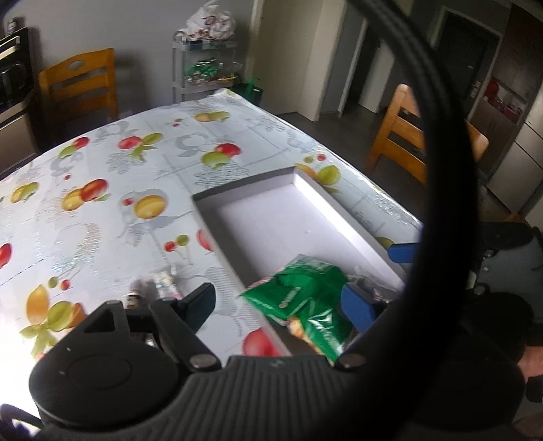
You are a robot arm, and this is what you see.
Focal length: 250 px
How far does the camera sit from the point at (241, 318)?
About 11.1 inches
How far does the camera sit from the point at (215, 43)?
About 42.0 inches
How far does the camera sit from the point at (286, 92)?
About 85.8 inches
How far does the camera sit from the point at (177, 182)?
About 16.4 inches
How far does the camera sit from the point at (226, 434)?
About 1.4 inches
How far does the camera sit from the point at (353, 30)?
About 70.6 inches
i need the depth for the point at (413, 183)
About 77.6 inches
